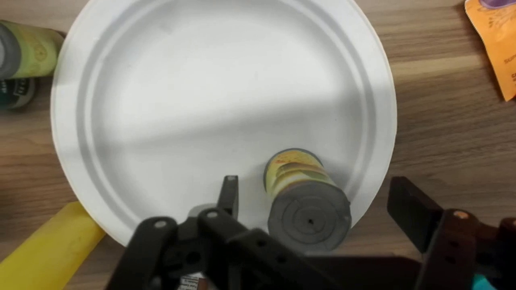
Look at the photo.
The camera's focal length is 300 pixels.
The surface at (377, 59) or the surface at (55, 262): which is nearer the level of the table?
the surface at (377, 59)
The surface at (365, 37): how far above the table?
~1.9 centimeters
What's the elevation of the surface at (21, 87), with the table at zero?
~1.6 centimeters
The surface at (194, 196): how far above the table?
~0.0 centimeters
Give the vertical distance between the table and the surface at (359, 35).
~1.8 centimeters
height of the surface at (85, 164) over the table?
~1.8 centimeters
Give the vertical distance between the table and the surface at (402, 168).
~0.0 centimeters
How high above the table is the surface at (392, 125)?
~1.8 centimeters
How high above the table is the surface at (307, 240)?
~6.6 centimeters
